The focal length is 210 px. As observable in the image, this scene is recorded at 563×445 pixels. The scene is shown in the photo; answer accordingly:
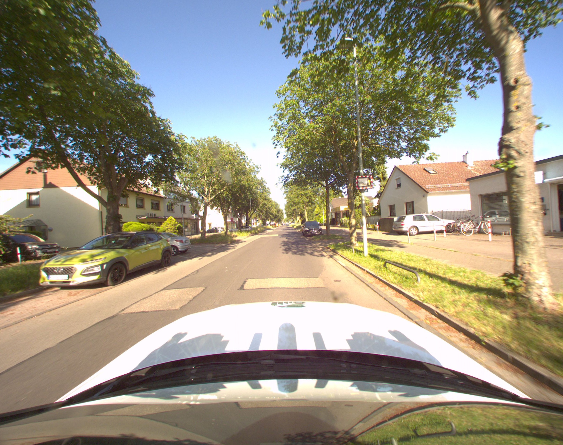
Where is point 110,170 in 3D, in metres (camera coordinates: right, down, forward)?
(-9.10, -2.61, 10.96)

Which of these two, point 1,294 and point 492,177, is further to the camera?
point 492,177

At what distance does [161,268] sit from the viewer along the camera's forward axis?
8.58 meters

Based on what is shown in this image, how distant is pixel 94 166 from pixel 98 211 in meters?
9.96

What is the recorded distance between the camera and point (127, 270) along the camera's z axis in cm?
689

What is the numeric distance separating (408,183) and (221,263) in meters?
18.9

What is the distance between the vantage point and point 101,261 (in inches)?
235

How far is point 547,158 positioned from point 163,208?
120 feet

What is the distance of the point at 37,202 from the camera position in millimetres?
19499

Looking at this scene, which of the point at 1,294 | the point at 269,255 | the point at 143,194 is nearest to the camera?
the point at 1,294

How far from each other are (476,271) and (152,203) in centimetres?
3335

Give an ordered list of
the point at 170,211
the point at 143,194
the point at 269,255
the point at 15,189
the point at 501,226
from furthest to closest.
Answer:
1. the point at 170,211
2. the point at 143,194
3. the point at 15,189
4. the point at 501,226
5. the point at 269,255

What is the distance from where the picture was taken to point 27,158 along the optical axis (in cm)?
811

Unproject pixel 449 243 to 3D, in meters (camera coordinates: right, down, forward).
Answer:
(7.70, 1.01, 9.90)

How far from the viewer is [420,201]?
1828cm

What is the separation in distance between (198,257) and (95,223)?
15573mm

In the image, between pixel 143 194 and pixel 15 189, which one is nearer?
pixel 15 189

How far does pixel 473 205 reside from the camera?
1328cm

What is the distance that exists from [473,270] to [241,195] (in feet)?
87.6

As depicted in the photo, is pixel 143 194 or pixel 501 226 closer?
pixel 501 226

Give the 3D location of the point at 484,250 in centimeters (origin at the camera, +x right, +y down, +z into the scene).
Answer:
(713, 102, 754)

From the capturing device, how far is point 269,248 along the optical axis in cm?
1252

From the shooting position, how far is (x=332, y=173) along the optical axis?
1579 cm
